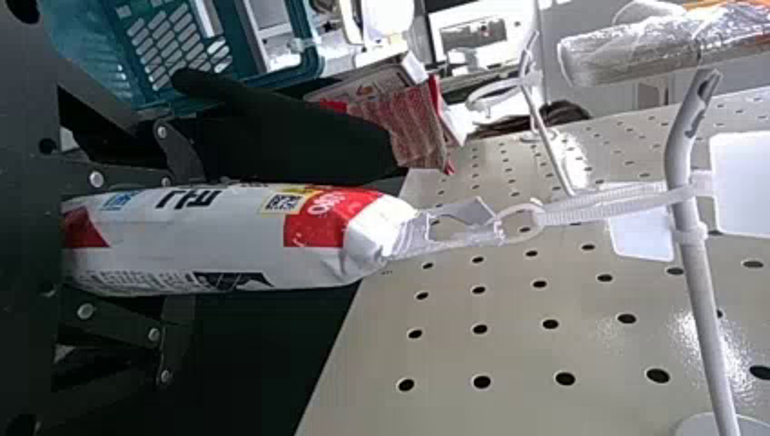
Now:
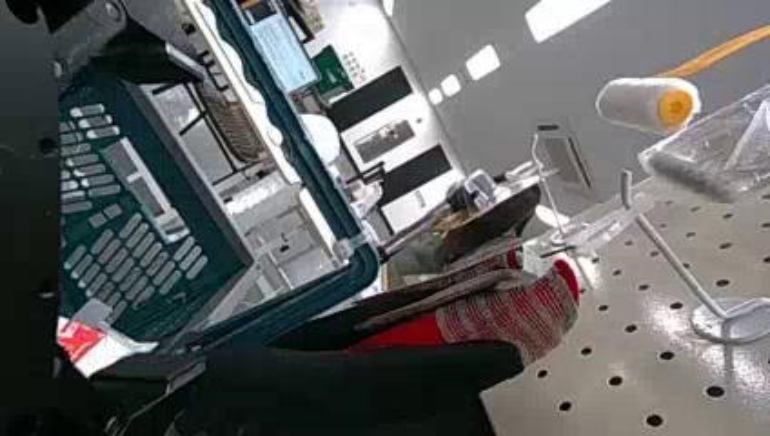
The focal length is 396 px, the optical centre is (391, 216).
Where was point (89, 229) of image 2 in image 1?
[149, 7]
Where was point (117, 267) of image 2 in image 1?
[165, 46]
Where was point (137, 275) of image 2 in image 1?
[178, 56]
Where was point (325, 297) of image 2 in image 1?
[279, 78]
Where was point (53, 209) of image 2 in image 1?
on the gripper
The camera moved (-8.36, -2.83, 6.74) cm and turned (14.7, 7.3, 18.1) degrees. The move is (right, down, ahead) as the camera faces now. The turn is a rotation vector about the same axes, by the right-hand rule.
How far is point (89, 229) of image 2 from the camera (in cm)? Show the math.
Match in image 1: (149, 7)
Lens distortion: small
Without the rotation = (149, 7) rotated by (-14.7, -7.3, -18.1) degrees = (56, 200)
Parallax in x = 56 − 89 = -33 px
Pixels from centre = 56 − 391 = -335 px
Depth = (focal length × move right − pixels from centre × move ahead) / parallax = (396 × (-8.36) − (-335) × 6.74) / (-33) = (-3310.56 − (-2257.9)) / (-33) = -1052.66 / (-33) = 31.9 cm
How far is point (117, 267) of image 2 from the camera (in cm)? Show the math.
Match in image 1: (165, 46)
Lens distortion: small
Without the rotation = (165, 46) rotated by (-14.7, -7.3, -18.1) degrees = (79, 232)
Parallax in x = 79 − 117 = -38 px
Pixels from centre = 79 − 391 = -312 px
Depth = (focal length × move right − pixels from centre × move ahead) / parallax = (396 × (-8.36) − (-312) × 6.74) / (-38) = (-3310.56 − (-2102.88)) / (-38) = -1207.68 / (-38) = 31.8 cm
